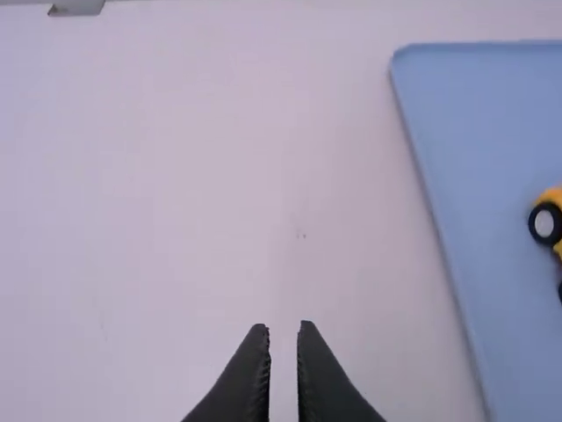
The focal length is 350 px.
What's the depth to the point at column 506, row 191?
26.0 cm
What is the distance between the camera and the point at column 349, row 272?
22.9 cm
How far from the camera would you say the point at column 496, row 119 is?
30.2 cm
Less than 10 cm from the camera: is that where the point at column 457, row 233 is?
no
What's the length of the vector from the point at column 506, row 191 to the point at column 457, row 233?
5.9 cm
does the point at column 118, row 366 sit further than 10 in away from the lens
no
